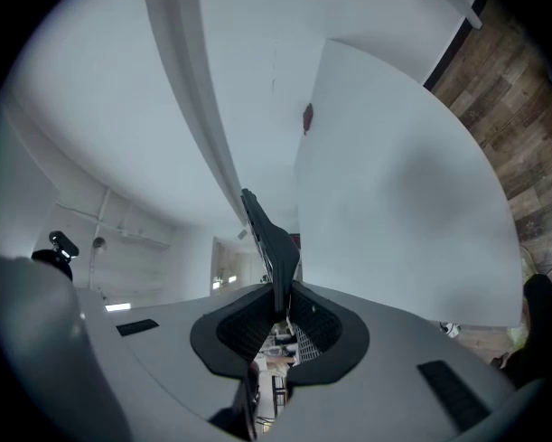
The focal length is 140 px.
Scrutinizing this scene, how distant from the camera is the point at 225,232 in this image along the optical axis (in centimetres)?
240.6

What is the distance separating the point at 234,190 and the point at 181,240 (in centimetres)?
160.7

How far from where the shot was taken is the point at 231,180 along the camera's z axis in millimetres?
1350

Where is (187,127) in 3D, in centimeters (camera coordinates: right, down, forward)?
(-49.2, -50.8, 58.4)

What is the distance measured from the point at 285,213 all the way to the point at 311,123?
1675 millimetres

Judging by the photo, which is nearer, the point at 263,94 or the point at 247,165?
the point at 263,94

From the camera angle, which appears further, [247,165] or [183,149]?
[247,165]

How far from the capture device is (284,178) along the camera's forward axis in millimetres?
1360

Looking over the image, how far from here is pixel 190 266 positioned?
212.0 cm

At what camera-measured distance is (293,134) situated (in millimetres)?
859

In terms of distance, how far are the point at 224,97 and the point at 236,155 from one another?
18.89 inches

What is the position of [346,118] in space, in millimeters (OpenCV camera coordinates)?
(225, -326, 343)

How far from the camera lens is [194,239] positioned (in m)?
2.27

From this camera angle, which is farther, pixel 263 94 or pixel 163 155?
pixel 163 155

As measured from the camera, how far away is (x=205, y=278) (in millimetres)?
2106

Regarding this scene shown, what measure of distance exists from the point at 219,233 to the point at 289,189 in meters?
1.55

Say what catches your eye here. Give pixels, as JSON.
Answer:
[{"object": "calculator", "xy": [269, 241]}]

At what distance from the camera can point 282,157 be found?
3.555ft
